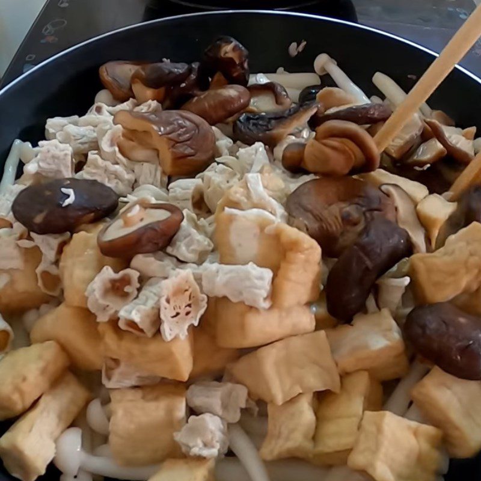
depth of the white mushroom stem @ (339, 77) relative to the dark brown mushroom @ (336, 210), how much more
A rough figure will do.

115 mm.

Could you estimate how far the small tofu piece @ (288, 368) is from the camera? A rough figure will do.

400 mm.

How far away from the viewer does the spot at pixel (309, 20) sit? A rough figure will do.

557 mm.

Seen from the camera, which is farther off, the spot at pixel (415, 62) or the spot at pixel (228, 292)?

The spot at pixel (415, 62).

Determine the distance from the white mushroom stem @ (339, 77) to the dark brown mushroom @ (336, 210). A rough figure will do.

137 mm.

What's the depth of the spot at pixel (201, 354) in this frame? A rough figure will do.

410 mm.

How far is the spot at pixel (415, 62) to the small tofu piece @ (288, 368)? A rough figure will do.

210 mm.

